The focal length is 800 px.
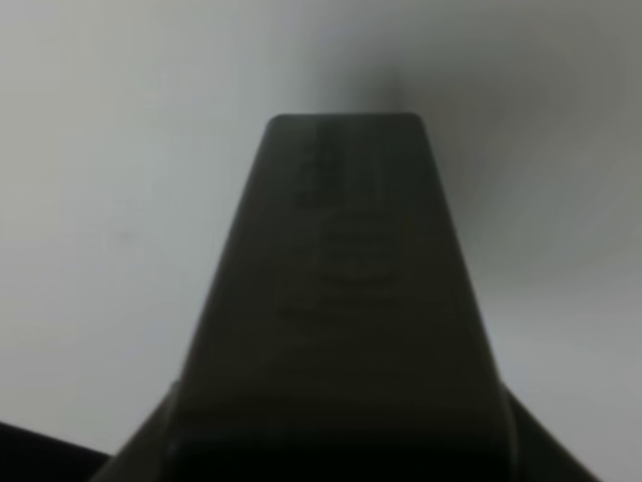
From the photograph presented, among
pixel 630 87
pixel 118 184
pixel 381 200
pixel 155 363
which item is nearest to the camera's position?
pixel 381 200

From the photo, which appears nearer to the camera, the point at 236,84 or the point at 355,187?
the point at 355,187

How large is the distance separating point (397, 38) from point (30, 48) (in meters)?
0.090

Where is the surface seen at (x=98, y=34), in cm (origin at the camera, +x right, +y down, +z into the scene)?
(-5.3, -4.9, 19.0)

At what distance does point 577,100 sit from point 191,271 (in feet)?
0.358

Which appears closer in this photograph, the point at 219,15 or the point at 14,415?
the point at 219,15

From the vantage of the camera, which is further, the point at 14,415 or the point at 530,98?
the point at 14,415

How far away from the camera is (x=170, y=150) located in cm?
20.2

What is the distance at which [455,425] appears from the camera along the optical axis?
78 millimetres

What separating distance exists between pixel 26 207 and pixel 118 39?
60mm

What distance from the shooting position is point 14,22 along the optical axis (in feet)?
0.634

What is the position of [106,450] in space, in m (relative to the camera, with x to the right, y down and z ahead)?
(-0.071, 0.069, 0.268)

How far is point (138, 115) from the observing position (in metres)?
0.199

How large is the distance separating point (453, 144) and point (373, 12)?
0.115ft

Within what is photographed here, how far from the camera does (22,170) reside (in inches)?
8.50

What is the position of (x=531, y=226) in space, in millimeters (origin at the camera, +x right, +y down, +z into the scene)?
(50, -3, 191)

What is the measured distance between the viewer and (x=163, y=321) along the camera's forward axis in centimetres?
23.2

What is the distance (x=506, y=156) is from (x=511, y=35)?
2.8 cm

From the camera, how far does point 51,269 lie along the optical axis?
0.760 ft

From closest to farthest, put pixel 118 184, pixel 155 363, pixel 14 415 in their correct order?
pixel 118 184 < pixel 155 363 < pixel 14 415

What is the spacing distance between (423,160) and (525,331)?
0.085m

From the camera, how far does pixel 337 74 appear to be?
0.181m

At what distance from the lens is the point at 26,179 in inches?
8.55
